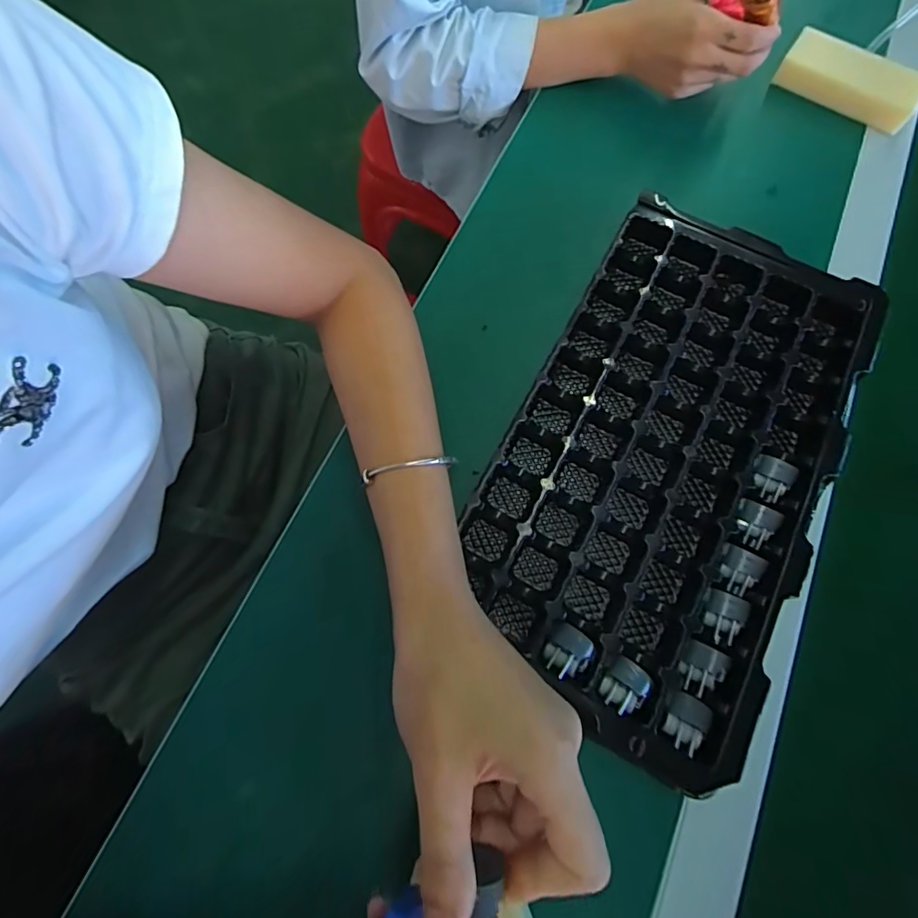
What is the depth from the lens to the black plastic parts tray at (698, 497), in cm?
35.0
